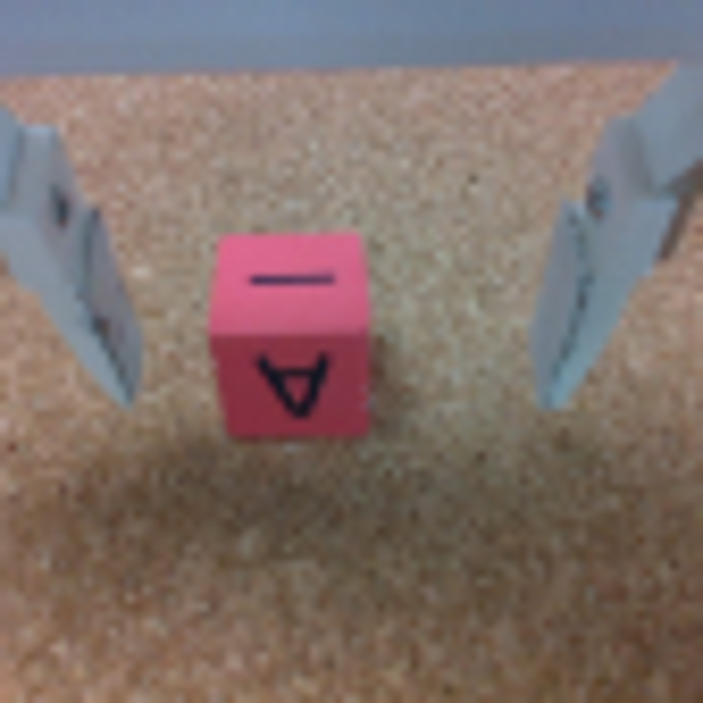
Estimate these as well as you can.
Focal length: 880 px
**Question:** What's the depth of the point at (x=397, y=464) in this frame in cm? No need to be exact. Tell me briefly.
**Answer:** 21 centimeters, roughly.

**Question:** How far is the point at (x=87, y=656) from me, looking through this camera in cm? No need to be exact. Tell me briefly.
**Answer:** Roughly 18 centimeters.

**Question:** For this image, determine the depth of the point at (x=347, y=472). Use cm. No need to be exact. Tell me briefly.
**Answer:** About 21 centimeters from the camera.

